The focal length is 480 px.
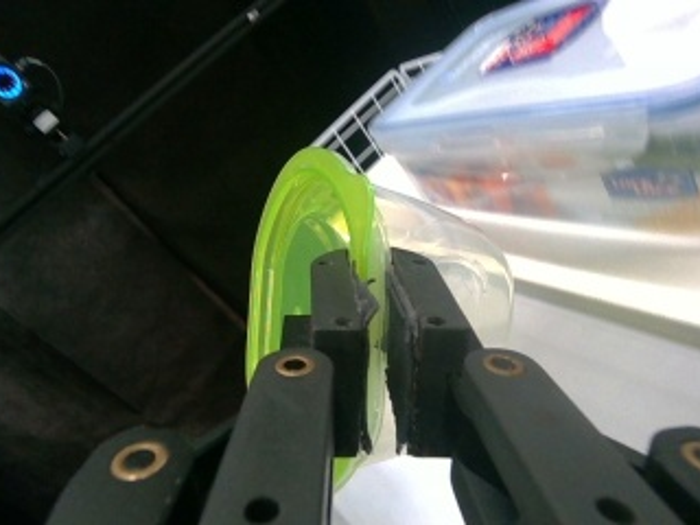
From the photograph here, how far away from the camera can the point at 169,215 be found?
1.232 meters

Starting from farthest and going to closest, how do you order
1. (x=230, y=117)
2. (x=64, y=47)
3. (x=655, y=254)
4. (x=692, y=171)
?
(x=230, y=117) > (x=64, y=47) > (x=655, y=254) > (x=692, y=171)

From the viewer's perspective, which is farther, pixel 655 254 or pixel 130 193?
pixel 130 193

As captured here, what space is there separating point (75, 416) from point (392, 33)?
4.534 ft

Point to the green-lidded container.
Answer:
[302,232]

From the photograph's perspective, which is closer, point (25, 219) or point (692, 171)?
point (692, 171)

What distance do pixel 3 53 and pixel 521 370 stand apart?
4.179 feet

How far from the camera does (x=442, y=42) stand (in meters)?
1.404

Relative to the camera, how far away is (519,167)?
21.3 centimetres

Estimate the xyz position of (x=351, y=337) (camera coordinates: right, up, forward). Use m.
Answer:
(0.000, -0.012, 0.079)

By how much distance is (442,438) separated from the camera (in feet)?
0.264

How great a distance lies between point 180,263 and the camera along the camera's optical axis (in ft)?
4.185

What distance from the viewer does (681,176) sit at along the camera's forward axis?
16.4 centimetres

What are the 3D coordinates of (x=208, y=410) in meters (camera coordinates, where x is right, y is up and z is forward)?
(-0.412, -0.430, 1.365)

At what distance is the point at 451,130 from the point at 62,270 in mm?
1158

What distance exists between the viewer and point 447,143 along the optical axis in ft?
0.768

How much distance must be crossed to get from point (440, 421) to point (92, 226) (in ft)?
4.101

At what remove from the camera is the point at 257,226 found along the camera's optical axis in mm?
1347
